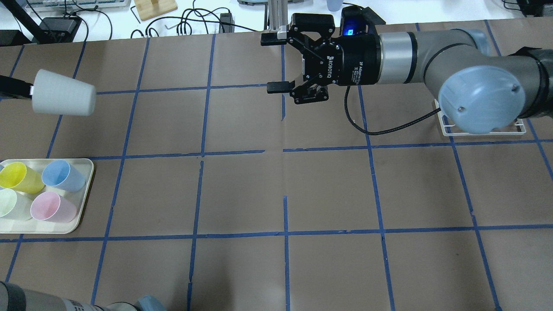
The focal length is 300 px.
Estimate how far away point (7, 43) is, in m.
1.150
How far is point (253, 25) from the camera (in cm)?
120.6
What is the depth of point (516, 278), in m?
0.717
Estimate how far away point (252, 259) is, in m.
0.765
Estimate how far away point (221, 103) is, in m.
0.964
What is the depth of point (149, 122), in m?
0.948
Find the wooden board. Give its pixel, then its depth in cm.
(147, 9), 126.4 cm
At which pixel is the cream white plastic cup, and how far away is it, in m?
(16, 204), 0.780 m
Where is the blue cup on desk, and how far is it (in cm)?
(332, 4), 116.8 cm
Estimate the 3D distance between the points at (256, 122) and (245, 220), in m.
0.305
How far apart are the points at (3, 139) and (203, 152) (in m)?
0.647
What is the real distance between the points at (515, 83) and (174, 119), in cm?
85.3
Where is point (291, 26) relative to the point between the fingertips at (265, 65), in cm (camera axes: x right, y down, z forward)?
3.9, -3.4, -6.7
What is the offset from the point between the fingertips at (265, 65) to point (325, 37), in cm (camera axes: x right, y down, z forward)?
8.9, -2.6, -4.6
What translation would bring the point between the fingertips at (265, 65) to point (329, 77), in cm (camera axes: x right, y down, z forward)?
10.3, 1.9, 0.5
